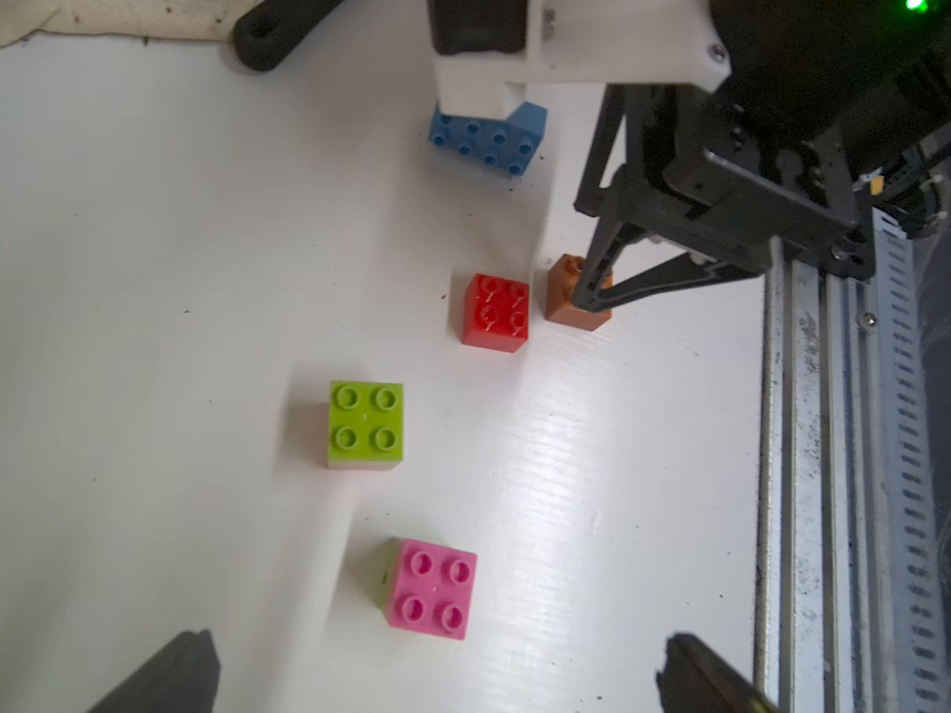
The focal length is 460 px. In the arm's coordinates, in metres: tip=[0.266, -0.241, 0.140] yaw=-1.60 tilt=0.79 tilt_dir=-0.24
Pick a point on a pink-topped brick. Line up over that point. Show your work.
Pink-topped brick: at (428, 601)
Going straight down, the gripper lands at: (390, 605)
Gap right in the picture ≈ 0.015 m
Gap up in the picture ≈ 0.000 m
Picture right, in the arm's axes = (cos(yaw), sin(yaw)) = (cos(-1.60), sin(-1.60)) = (-0.029, -1.000)
Picture up, in the arm's axes = (-sin(yaw), cos(yaw)) = (1.000, -0.029)
Move = gap right × picture right + gap up × picture up = 0.015 × (-0.029, -1.000) + 0.000 × (1.000, -0.029) = (0.000, -0.015) m
Target = tip + move = (0.266, -0.241) + (0.000, -0.015) = (0.266, -0.256) m
Length of the move = √(0.000² + (-0.015)²) = 0.015 m
Already lined up (within 0.02 m)? 0.015 < 0.02, so yes
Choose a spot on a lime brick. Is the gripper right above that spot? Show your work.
Lime brick: at (364, 444)
Going straight down, the gripper lands at: (390, 605)
Gap right in the picture ≈ -0.013 m
Gap up in the picture ≈ 0.059 m
Picture right, in the arm's axes = (cos(yaw), sin(yaw)) = (cos(-1.60), sin(-1.60)) = (-0.029, -1.000)
Picture up, in the arm's axes = (-sin(yaw), cos(yaw)) = (1.000, -0.029)
Move = gap right × picture right + gap up × picture up = -0.013 × (-0.029, -1.000) + 0.059 × (1.000, -0.029) = (0.059, 0.011) m
Target = tip + move = (0.266, -0.241) + (0.059, 0.011) = (0.325, -0.230) m
Length of the move = √(0.059² + 0.011²) = 0.060 m
Lined up (within 0.02 m)? 0.060 ≥ 0.02, so no
